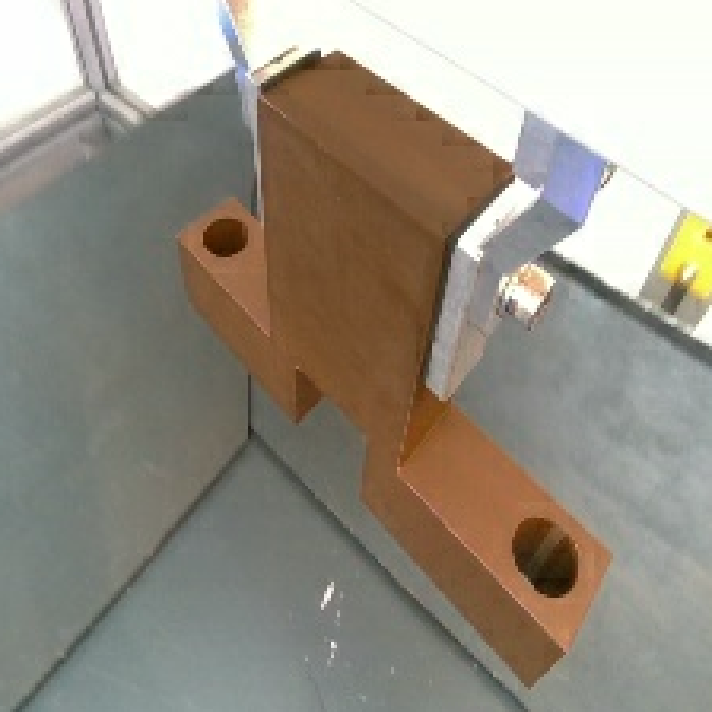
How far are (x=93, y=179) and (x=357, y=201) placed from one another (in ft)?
0.975

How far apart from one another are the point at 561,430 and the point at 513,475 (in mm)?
175

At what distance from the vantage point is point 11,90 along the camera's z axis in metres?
0.647

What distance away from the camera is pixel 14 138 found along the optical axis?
64.4cm

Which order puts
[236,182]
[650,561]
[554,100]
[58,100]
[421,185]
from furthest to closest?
[58,100]
[236,182]
[650,561]
[421,185]
[554,100]

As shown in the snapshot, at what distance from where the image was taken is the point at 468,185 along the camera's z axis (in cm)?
12.0

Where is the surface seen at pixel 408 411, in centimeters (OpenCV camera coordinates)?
(1.5, 1.2, 14.5)

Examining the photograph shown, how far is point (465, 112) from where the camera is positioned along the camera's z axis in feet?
1.483

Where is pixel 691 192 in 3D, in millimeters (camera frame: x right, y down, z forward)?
(44, -16, 67)

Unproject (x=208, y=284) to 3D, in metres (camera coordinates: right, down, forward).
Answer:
(-0.063, -0.023, 0.211)

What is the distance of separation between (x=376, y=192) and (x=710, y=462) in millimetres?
273

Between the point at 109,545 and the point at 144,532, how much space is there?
0.083 ft

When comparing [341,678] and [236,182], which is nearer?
[341,678]

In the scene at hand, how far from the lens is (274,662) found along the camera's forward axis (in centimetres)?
33.9

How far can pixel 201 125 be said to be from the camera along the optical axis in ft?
1.306

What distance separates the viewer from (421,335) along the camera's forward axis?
12.7cm

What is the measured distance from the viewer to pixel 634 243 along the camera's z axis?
0.331 m

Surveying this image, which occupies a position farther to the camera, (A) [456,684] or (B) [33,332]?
(A) [456,684]

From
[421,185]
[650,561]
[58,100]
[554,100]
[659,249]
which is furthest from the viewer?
[58,100]

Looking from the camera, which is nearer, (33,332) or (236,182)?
(33,332)

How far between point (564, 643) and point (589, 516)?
0.198 meters

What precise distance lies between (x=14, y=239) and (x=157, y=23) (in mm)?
456

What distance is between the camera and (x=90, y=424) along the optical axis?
0.342 m
